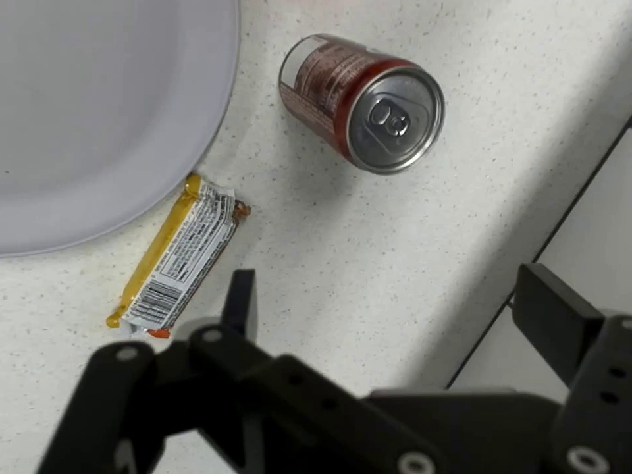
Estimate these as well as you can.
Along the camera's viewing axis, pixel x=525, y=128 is 40.9 centimetres out.
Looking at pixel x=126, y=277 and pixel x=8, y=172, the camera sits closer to pixel x=8, y=172.
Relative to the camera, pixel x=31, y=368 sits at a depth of 34.2 centimetres.
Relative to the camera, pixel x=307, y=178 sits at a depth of 35.3 centimetres.
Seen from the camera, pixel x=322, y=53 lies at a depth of 26.5 centimetres.
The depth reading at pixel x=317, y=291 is 41.2 centimetres.
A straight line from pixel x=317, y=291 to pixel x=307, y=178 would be 10.7 centimetres long.
